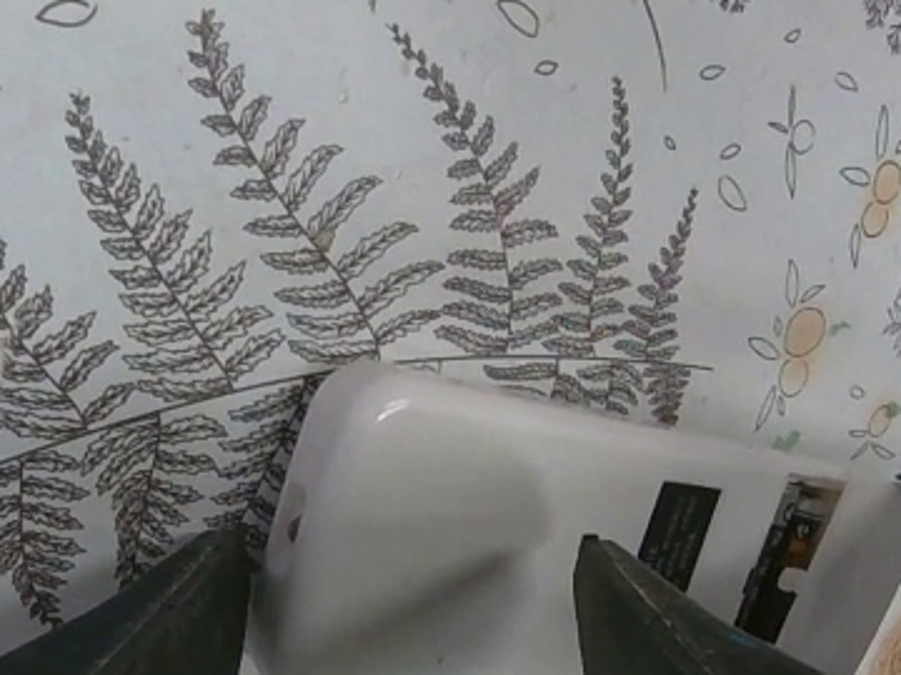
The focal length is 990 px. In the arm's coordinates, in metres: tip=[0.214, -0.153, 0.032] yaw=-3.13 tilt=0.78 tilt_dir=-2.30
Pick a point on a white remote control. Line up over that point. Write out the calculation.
White remote control: pixel (464, 518)
Spot straight below the gripper: (409, 557)
Gap right in the image ≈ 0.008 m
Gap up in the image ≈ 0.005 m
Image right, in the arm's axes = (cos(yaw), sin(yaw)) = (cos(-3.13), sin(-3.13)) = (-1.000, -0.012)
Image up, in the arm's axes = (-sin(yaw), cos(yaw)) = (0.012, -1.000)
Move = gap right * image right + gap up * image up = 0.008 * (-1.000, -0.012) + 0.005 * (0.012, -1.000) = (-0.008, -0.005) m
Target = tip + move = (0.214, -0.153) + (-0.008, -0.005) = (0.206, -0.158) m
Length of the move = sqrt((-0.008)^2 + (-0.005)^2) = 0.009 m
Lined up before the move (within 0.02 m)? 0.009 < 0.02, so yes
